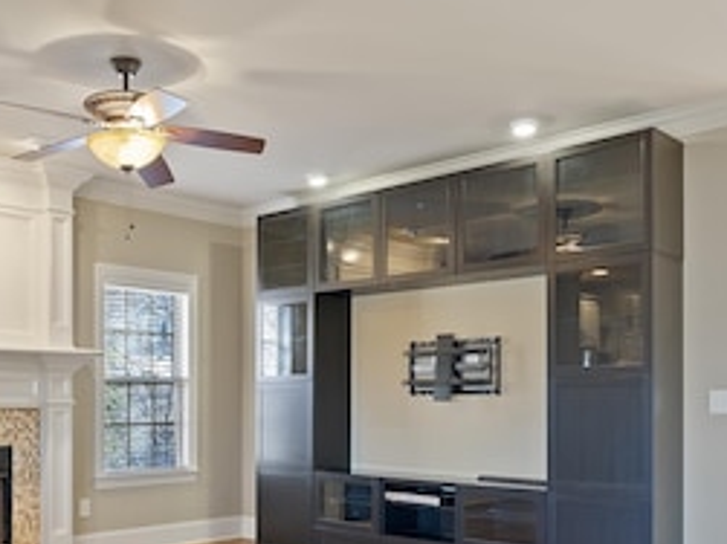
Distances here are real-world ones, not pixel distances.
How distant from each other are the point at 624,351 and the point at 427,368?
1626mm

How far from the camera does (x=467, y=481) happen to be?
590 centimetres

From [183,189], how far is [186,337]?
126 centimetres

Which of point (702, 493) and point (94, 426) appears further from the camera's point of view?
point (94, 426)

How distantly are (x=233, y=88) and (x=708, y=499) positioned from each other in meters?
3.58

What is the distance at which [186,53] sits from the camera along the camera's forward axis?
174 inches

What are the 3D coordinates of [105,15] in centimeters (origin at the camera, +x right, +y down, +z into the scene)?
(-115, -110, 398)

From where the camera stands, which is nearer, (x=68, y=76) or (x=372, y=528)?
(x=68, y=76)

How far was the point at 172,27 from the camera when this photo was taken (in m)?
4.14

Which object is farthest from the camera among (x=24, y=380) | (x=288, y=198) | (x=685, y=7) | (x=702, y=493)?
(x=288, y=198)

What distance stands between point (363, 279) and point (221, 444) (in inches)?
85.8

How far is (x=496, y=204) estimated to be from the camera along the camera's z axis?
19.7 feet

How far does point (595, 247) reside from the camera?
17.9 ft

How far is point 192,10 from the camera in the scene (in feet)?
13.0

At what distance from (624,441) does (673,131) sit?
1.85 m

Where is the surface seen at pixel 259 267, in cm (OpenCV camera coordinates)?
(-89, -1, 738)

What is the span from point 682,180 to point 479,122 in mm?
1243

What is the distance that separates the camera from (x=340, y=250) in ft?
22.5

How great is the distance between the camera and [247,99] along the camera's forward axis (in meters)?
5.15

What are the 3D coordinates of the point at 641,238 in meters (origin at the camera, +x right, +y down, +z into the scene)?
(1.55, -0.16, 5.29)

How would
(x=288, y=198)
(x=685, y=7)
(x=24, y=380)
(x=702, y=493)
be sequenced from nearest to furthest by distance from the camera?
(x=685, y=7), (x=702, y=493), (x=24, y=380), (x=288, y=198)

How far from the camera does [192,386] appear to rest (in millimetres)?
7495

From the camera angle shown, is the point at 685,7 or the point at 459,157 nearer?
the point at 685,7
